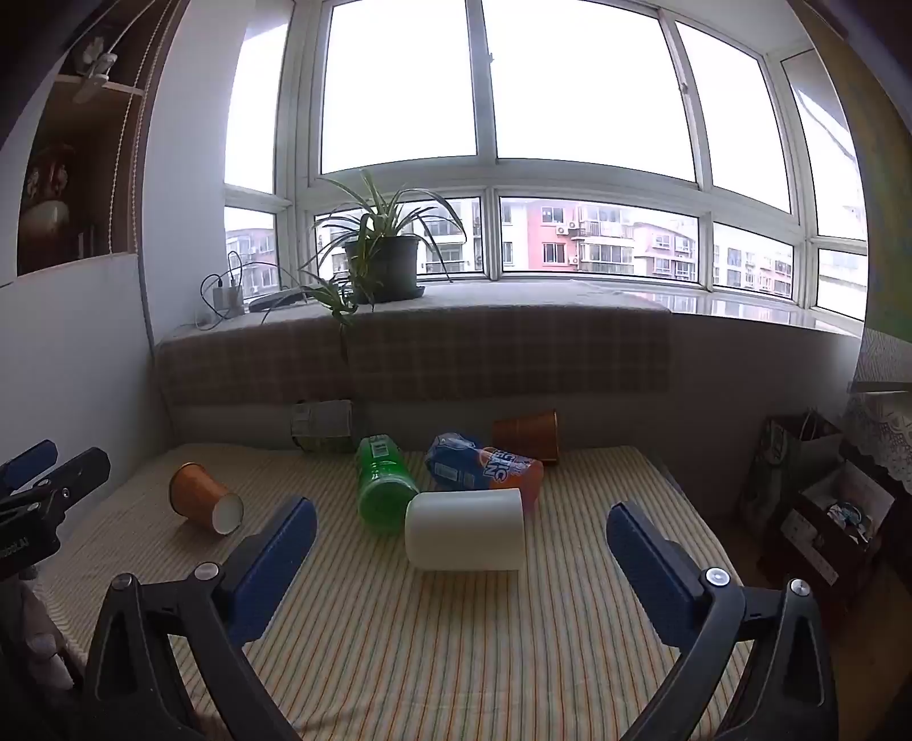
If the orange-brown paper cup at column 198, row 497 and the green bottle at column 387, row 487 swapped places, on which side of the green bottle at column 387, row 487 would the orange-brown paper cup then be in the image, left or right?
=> right
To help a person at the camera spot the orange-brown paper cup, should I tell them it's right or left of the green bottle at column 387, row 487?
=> left
